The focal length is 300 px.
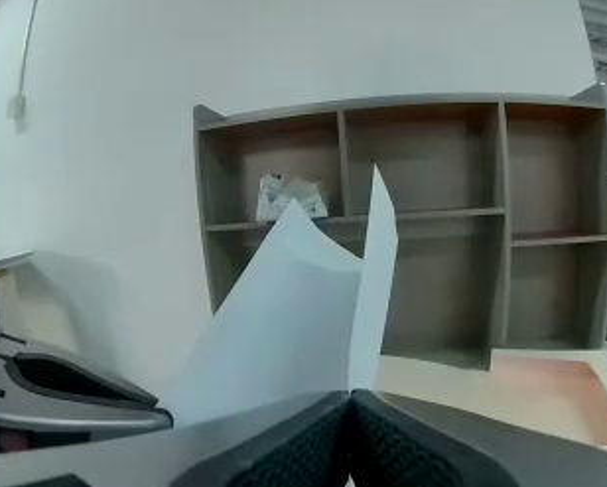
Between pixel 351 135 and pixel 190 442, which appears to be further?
pixel 351 135

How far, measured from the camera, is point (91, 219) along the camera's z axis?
2.899 ft

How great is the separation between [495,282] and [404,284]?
206 mm

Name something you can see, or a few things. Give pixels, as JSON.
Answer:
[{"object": "paper", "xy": [296, 298]}]

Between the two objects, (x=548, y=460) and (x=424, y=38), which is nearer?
(x=548, y=460)

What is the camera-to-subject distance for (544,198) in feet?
1.81

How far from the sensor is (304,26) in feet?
2.11

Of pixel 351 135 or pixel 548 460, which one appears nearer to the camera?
pixel 548 460

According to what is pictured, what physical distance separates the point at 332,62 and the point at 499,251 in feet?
1.87

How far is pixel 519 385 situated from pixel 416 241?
375 millimetres

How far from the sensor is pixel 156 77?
0.76 m

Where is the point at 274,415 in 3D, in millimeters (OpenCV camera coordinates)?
(-11, 56, 90)

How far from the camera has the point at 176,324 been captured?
2.756 ft

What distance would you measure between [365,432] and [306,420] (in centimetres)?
2.5

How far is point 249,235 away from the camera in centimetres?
73.8

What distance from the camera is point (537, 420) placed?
0.35 metres

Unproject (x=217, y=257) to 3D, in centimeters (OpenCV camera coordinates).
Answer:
(-19.3, 3.1, 66.8)

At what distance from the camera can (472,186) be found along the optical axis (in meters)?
0.60
